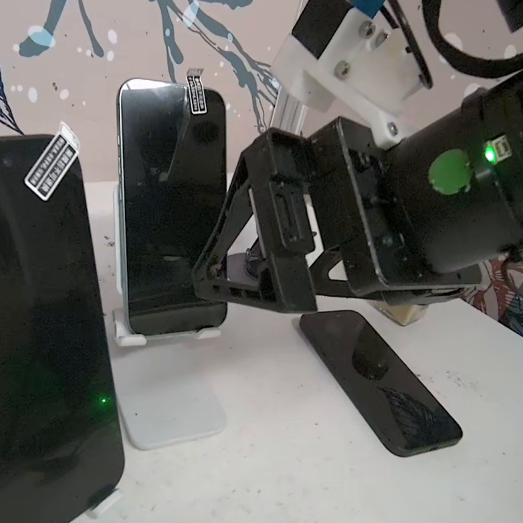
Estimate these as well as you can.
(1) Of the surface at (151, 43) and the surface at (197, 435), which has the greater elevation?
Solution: surface at (151, 43)
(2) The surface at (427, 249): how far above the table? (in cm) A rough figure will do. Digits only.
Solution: 17
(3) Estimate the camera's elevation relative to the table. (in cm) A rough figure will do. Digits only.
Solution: 23
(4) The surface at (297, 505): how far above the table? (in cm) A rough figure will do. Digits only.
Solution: 0
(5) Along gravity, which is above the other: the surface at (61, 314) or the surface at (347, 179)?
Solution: surface at (347, 179)
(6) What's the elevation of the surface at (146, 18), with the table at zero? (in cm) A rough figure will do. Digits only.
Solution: 18
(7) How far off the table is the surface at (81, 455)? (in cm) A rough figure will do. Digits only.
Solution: 6
